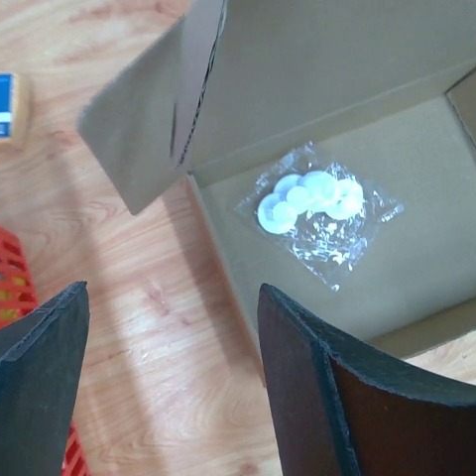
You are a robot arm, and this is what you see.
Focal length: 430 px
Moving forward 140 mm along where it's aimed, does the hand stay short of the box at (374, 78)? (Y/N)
Y

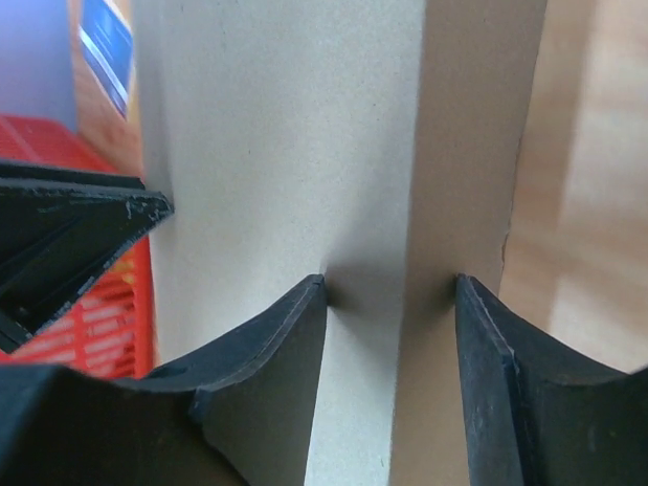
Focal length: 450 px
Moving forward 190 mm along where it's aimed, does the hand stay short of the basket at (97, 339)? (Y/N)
N

